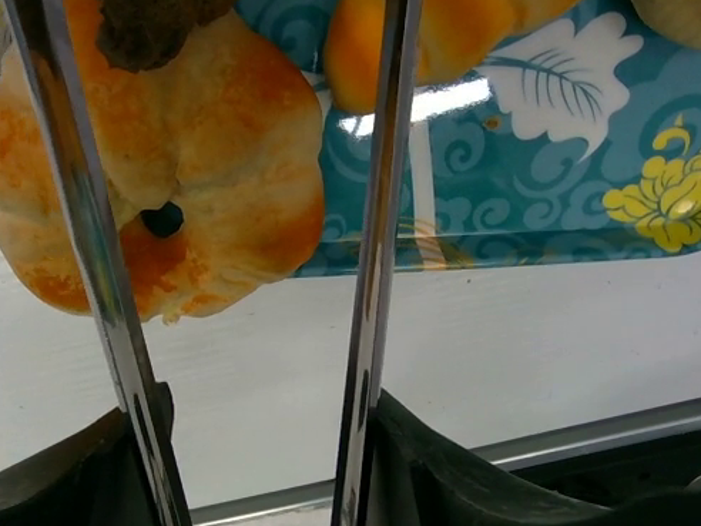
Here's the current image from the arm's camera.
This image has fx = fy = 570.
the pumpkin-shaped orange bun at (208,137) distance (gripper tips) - 6.9 centimeters.
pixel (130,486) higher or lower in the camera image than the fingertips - Lower.
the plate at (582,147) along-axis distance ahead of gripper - 9.7 centimeters.
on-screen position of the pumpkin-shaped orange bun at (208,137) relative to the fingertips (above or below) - Above.
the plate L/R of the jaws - Right.
